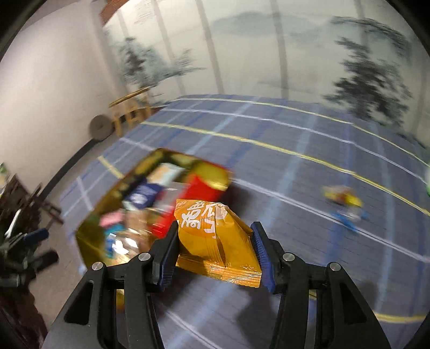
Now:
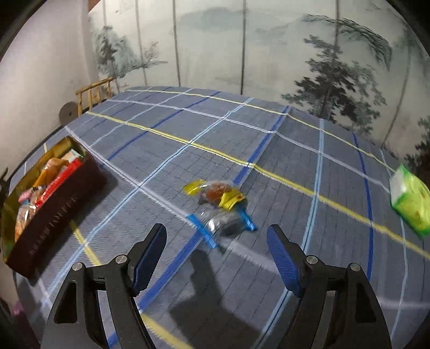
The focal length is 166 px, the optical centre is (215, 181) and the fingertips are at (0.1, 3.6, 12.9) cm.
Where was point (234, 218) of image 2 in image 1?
[359, 212]
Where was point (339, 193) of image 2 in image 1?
[398, 187]
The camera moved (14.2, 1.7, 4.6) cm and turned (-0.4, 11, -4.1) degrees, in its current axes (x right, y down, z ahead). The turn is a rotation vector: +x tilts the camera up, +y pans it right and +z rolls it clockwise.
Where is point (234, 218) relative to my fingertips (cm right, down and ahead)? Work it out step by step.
Match in image 1: (359, 212)
Lens distortion: too large to triangulate
Estimated depth ≈ 15.2 cm
Right of the camera = (x − centre x) × depth / focal length = (234 − 215) × 15.2 / 166 = 1.7 cm
Down from the camera = (y − centre y) × depth / focal length = (218 − 181) × 15.2 / 166 = 3.4 cm
From the fingertips = (right, down, depth) − fingertips = (1.7, 3.4, 15.2) − (0.1, 3.6, 12.9) = (1.6, -0.2, 2.3) cm
Would closing now pinch that exact spot? no
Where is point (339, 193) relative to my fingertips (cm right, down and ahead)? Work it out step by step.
Match in image 1: (398, 187)
Lens distortion: too large to triangulate
Estimated depth ≈ 18.8 cm
Right of the camera ≈ 17.6 cm
Down from the camera ≈ 1.7 cm
From the fingertips = (right, down, depth) − fingertips = (17.6, 1.7, 18.8) − (0.1, 3.6, 12.9) = (17.5, -1.9, 5.9) cm
Would closing now pinch that exact spot? no
